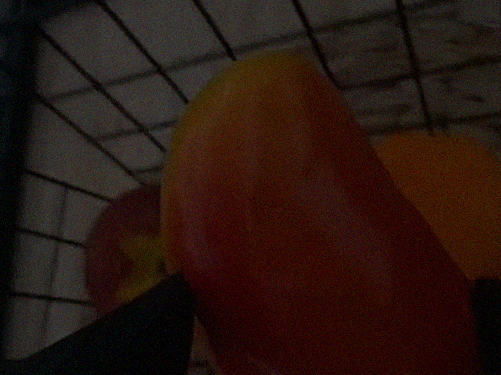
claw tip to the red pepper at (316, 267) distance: 0.8 inches.
